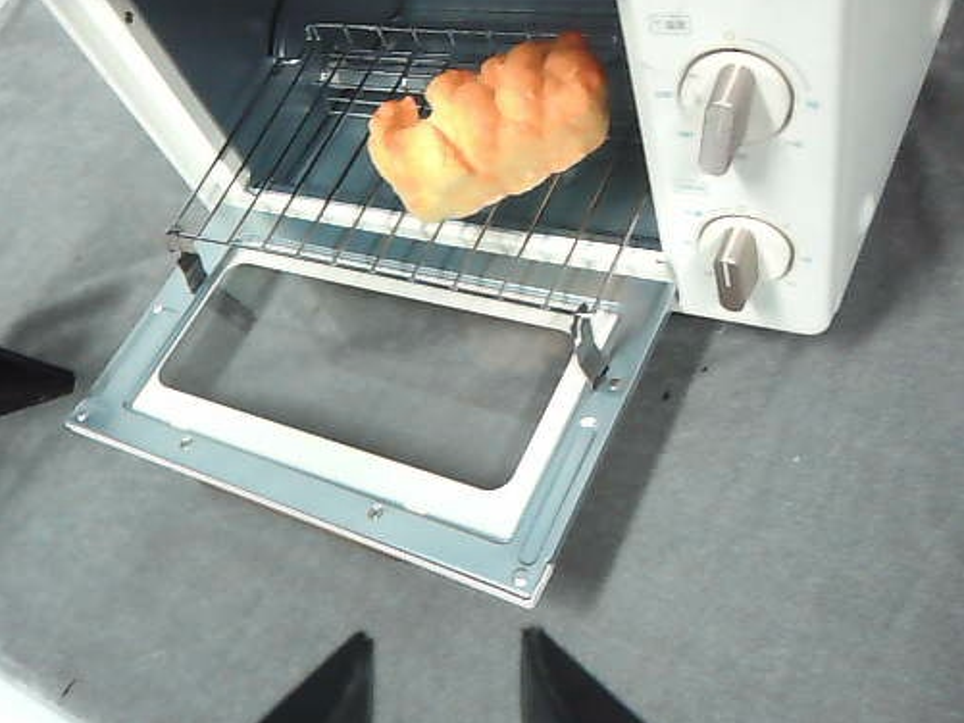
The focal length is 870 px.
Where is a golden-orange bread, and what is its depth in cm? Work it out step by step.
Location: (524, 118)
Opposite edges: (382, 174), (604, 82)
Size in the image = sqrt((604 - 382)^2 + (174 - 82)^2) = 240 px
True size ≈ 10.1 cm
Distance = focal length * true size / size in the image = 870 * 10.1 / 240 = 36.6 cm
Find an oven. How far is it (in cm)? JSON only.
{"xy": [412, 385], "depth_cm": 46.8}
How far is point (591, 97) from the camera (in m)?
0.362
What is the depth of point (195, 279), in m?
0.496
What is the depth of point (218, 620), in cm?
43.5
